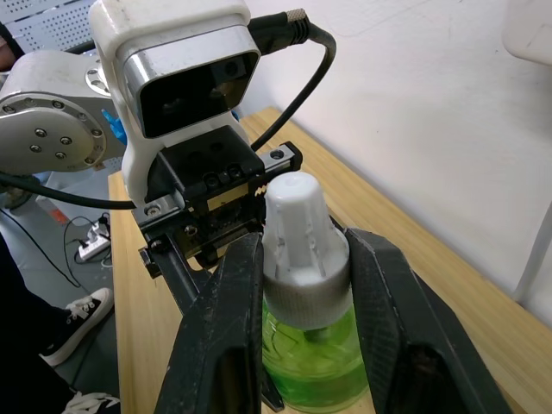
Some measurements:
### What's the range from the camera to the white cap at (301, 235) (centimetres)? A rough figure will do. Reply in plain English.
The camera is separated from the white cap at (301, 235) by 8 centimetres.

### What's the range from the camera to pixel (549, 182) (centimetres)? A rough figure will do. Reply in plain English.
The camera is separated from pixel (549, 182) by 23 centimetres.

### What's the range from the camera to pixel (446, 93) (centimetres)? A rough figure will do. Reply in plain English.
The camera is separated from pixel (446, 93) by 28 centimetres.

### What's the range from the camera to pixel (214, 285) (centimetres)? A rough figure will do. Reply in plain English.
The camera is separated from pixel (214, 285) by 7 centimetres.

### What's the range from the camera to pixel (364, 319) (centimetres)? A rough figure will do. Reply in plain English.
The camera is separated from pixel (364, 319) by 8 centimetres.

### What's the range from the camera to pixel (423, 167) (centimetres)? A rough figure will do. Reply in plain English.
The camera is separated from pixel (423, 167) by 35 centimetres.

